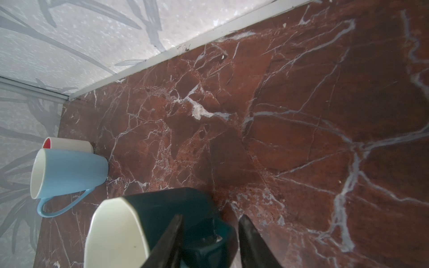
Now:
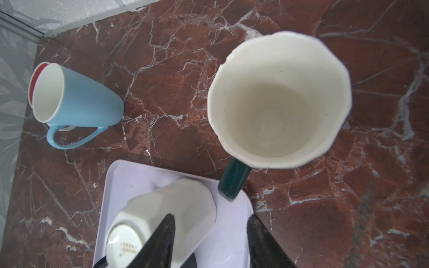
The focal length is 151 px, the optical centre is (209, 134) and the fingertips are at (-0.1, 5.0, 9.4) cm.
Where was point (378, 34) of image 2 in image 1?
[307, 116]
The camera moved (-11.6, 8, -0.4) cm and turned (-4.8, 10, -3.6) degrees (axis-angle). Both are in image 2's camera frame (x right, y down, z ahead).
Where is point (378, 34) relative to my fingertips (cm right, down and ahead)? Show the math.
Match in image 1: (307, 116)
Lens distortion: small
Without the rotation = (307, 116) rotated by (4.8, -10, 3.6) degrees = (275, 110)
Shift in x = 275 - 378 = -103 px
Pixels from centre = 275 - 209 = 66 px
Depth = (focal length * move right - pixels from centre * move ahead) / shift = (151 * (-11.6) - 66 * (-0.4)) / (-103) = (-1751.6 - (-26.4)) / (-103) = -1725.2 / (-103) = 16.7 cm
Right of the camera ≈ 18.7 cm
Down from the camera ≈ -10.4 cm
From the fingertips = (right, down, depth) - fingertips = (18.7, -10.4, 16.7) - (-0.1, 5.0, 9.4) = (18.8, -15.4, 7.3) cm
Between the fingers? no
